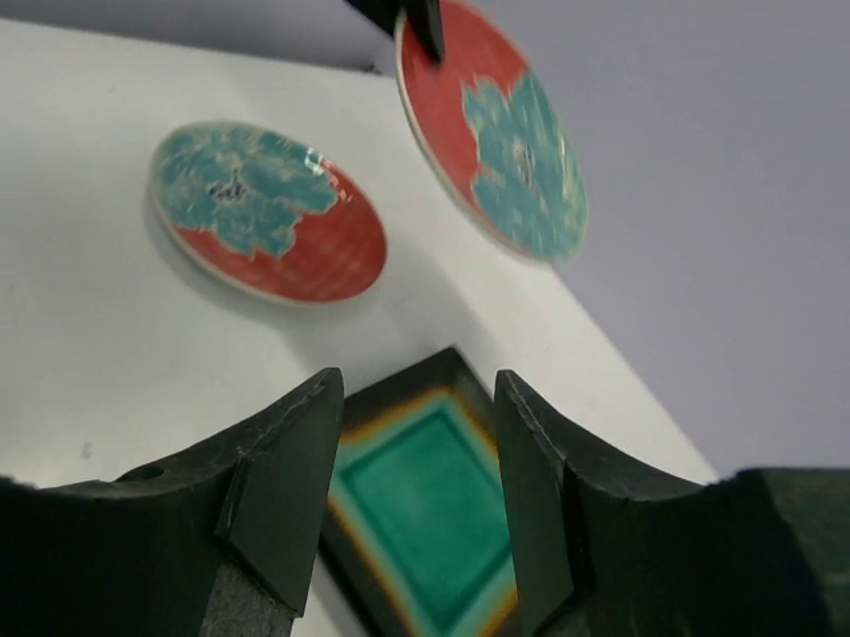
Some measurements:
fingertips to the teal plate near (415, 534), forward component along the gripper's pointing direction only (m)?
0.032 m

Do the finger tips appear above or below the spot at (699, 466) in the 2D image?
above

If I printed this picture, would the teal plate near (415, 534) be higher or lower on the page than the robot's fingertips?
lower

